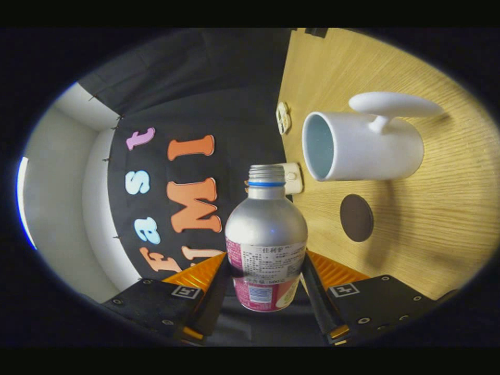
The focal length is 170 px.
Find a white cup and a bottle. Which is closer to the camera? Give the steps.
White cup: pixel (361, 146), depth ~ 8.5 cm
Bottle: pixel (266, 225), depth ~ 10.5 cm
Comparison: 8.5 < 10.5
Closer to the camera: white cup
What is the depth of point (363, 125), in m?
0.08
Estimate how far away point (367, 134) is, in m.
0.08
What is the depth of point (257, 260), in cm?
10.5
